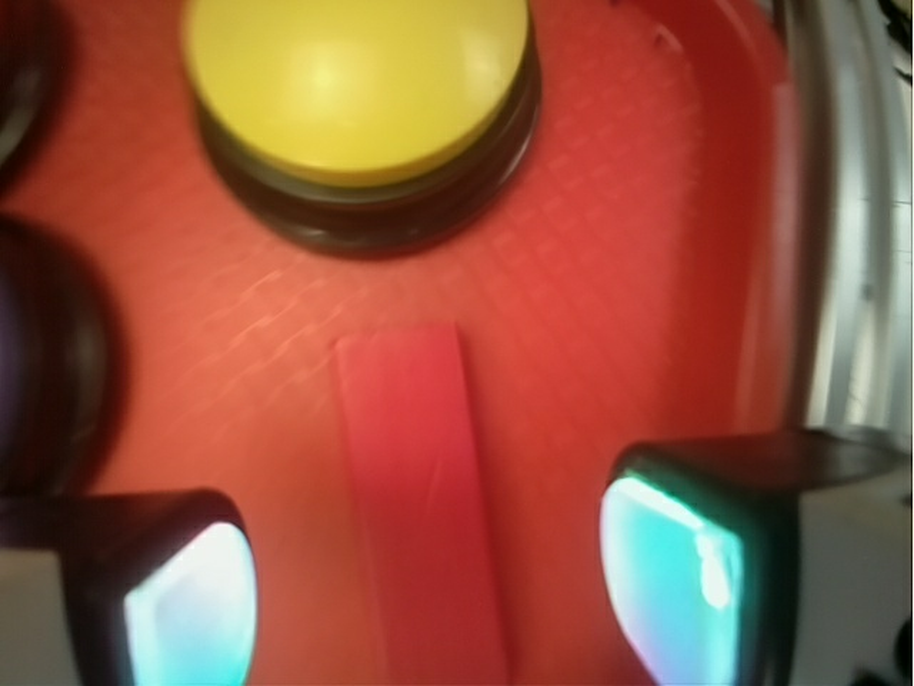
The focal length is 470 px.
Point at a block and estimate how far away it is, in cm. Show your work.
Position in the image: (420, 502)
Edges: (360, 519), (483, 500)
Apparent span = √((483 − 360)² + (519 − 500)²) = 124 px
True span ≈ 2.8 cm
Depth = focal length × true span ÷ apparent span = 470 × 2.8 ÷ 124 = 10.6 cm
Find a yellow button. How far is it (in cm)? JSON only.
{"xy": [354, 85], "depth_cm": 9.0}
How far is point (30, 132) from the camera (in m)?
0.123
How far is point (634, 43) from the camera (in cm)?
12.6
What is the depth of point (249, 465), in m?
0.118
